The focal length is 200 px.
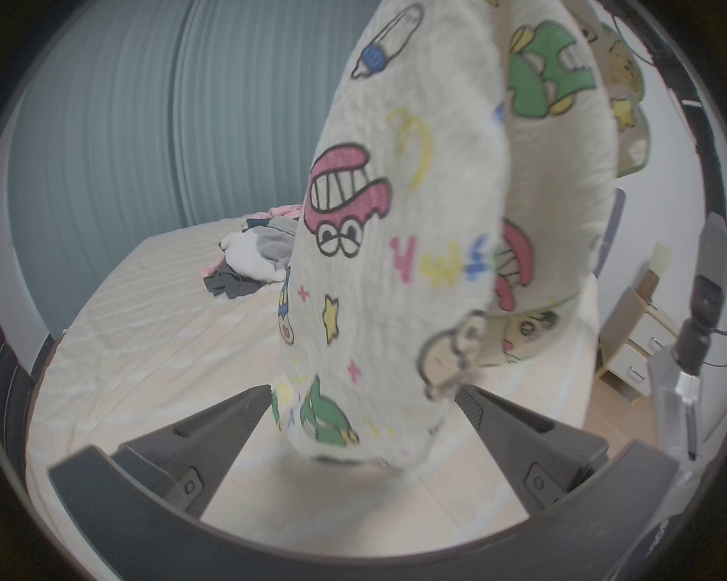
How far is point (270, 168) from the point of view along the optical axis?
114.1cm

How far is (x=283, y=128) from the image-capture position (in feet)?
3.42

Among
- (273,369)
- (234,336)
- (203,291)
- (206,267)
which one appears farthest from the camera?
(206,267)

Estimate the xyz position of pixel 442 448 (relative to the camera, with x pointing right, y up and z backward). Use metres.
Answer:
(0.081, -0.161, -0.157)

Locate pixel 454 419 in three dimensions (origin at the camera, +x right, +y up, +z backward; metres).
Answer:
(0.103, -0.145, -0.183)

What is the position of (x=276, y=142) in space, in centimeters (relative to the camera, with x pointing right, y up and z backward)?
(-58.5, 100.6, -106.7)

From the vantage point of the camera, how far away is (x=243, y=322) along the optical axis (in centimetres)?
29.4

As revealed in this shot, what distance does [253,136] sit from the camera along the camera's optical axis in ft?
3.15

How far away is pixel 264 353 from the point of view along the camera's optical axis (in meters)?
0.25

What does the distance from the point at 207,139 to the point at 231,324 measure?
131.1cm

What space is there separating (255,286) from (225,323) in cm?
11.2

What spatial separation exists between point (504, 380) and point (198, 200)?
1585 millimetres

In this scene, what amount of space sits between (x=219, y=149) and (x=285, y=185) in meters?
0.52

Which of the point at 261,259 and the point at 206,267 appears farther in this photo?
the point at 206,267

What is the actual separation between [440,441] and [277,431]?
0.17m

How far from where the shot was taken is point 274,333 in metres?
0.28

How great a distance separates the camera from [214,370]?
8.34 inches

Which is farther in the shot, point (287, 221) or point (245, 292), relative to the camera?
point (287, 221)

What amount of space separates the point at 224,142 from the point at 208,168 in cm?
19.2

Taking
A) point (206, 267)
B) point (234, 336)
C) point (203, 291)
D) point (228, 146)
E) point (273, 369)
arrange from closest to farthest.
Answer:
point (273, 369) < point (234, 336) < point (203, 291) < point (206, 267) < point (228, 146)

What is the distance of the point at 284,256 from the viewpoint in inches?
16.80

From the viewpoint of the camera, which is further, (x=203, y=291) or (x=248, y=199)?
(x=248, y=199)

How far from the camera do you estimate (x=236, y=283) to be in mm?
362
